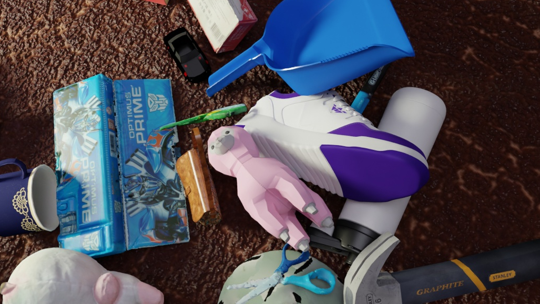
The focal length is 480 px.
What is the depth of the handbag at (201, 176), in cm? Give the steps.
Opposite edges: (193, 128), (217, 223)
True size ≈ 11.3 cm
Size in the image = sqrt((217 - 193)^2 + (223 - 128)^2) = 98 px
Depth = focal length * true size / size in the image = 480 * 11.3 / 98 = 55.3 cm
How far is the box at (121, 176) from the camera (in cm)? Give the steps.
Opposite edges: (102, 74), (102, 256)
True size ≈ 24.3 cm
Size in the image = 256 - 74 = 182 px
Depth = focal length * true size / size in the image = 480 * 24.3 / 182 = 64.1 cm
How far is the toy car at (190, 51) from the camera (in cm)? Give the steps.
Opposite edges: (171, 32), (204, 80)
True size ≈ 8.5 cm
Size in the image = sqrt((204 - 171)^2 + (80 - 32)^2) = 58 px
Depth = focal length * true size / size in the image = 480 * 8.5 / 58 = 70.3 cm
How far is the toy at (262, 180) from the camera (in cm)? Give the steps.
Opposite edges: (216, 129), (324, 227)
True size ≈ 17.1 cm
Size in the image = sqrt((324 - 216)^2 + (227 - 129)^2) = 146 px
Depth = focal length * true size / size in the image = 480 * 17.1 / 146 = 56.2 cm
